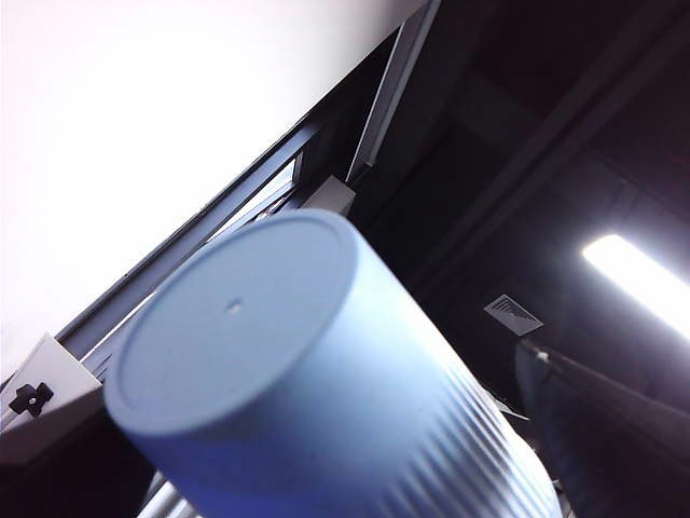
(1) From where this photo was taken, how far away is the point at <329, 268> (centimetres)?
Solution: 8.1 cm
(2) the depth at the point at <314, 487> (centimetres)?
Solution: 7.5 cm
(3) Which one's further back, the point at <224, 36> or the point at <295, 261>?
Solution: the point at <224, 36>
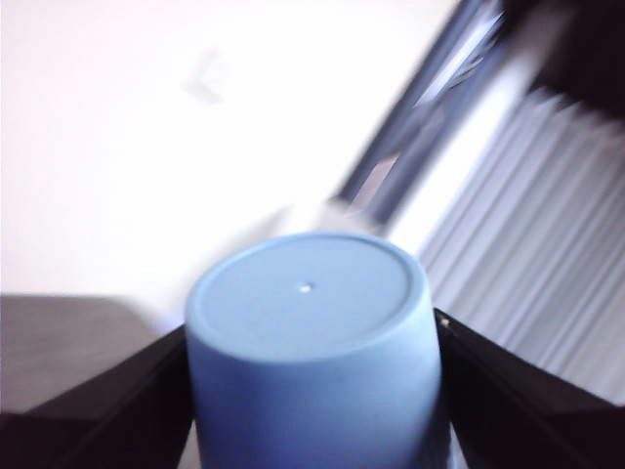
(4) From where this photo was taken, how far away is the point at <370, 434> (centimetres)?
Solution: 8.6 cm
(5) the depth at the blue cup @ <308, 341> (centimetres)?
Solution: 8.6 cm
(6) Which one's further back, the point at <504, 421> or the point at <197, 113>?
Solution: the point at <197, 113>
